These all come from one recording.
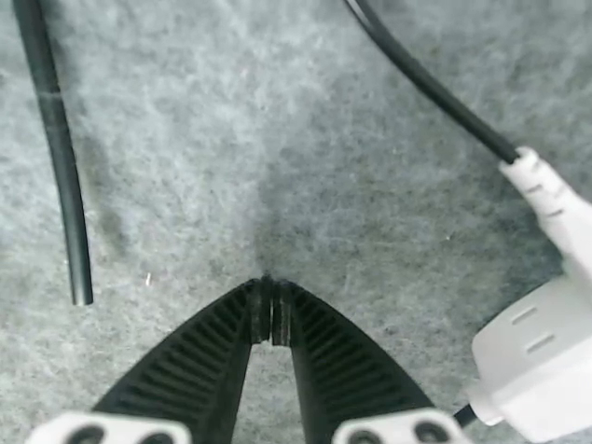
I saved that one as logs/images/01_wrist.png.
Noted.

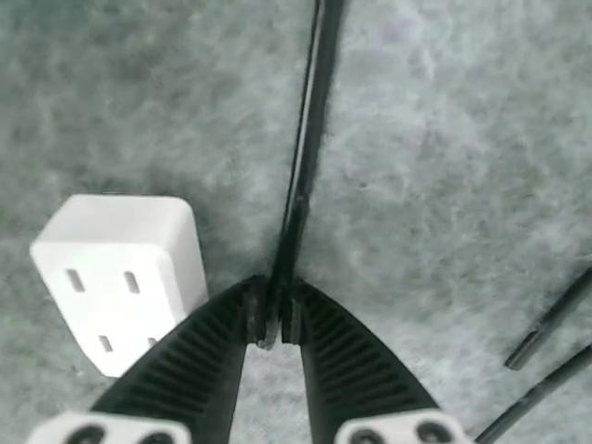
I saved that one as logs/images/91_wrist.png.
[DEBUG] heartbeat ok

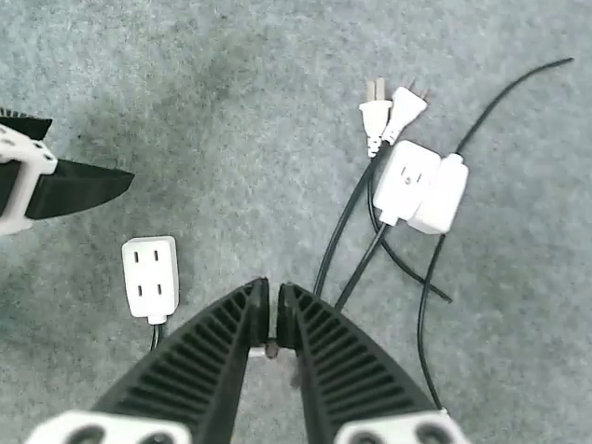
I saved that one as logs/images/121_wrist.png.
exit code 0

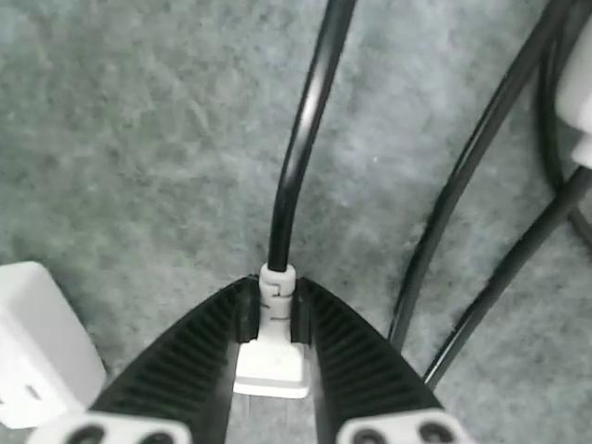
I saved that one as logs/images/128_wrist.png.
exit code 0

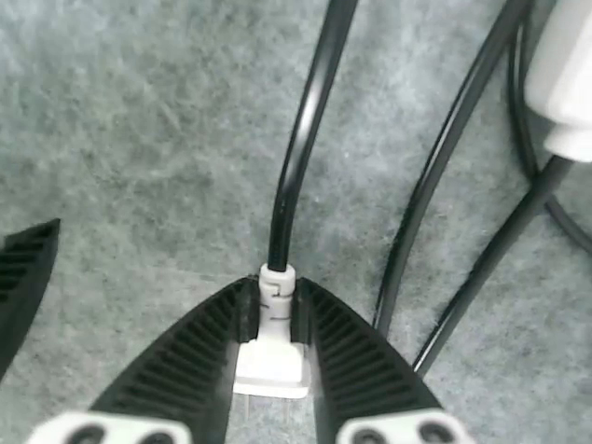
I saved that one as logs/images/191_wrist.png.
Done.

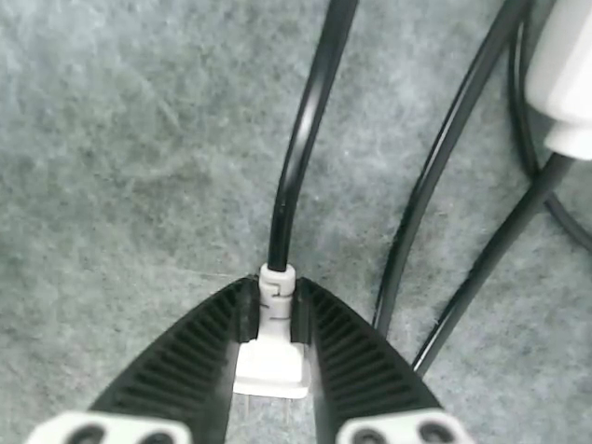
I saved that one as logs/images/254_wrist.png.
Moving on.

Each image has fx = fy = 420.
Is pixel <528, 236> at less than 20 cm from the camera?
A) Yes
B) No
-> A) Yes
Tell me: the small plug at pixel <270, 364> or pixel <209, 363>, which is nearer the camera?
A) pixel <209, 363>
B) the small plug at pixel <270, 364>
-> A) pixel <209, 363>
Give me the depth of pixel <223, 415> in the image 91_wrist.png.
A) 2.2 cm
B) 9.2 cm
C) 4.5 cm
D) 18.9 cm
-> B) 9.2 cm
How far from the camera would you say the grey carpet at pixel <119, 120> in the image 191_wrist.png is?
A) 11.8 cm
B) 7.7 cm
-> A) 11.8 cm
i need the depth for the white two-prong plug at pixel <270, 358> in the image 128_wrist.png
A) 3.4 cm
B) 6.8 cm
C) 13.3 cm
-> C) 13.3 cm
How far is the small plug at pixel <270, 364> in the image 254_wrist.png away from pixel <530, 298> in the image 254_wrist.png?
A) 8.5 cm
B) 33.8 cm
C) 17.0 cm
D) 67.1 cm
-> A) 8.5 cm
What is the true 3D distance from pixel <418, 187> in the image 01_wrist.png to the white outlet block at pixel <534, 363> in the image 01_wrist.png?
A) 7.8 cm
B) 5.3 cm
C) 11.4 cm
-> B) 5.3 cm
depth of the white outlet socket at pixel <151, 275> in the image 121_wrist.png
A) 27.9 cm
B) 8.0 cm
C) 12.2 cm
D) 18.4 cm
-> A) 27.9 cm
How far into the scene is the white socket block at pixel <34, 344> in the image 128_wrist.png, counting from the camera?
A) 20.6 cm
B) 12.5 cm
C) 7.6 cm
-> B) 12.5 cm
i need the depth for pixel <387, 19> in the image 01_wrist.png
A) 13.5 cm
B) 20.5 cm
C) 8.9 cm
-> C) 8.9 cm
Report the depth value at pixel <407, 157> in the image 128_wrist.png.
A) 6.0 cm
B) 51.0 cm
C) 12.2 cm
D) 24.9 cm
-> C) 12.2 cm
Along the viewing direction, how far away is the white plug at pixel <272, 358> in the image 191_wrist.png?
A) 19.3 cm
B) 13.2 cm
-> B) 13.2 cm
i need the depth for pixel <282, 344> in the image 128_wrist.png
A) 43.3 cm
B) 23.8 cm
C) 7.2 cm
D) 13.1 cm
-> D) 13.1 cm
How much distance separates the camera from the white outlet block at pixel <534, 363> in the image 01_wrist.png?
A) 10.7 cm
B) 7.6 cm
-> A) 10.7 cm
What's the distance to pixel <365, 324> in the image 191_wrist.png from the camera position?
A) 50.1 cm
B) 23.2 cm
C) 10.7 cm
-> C) 10.7 cm
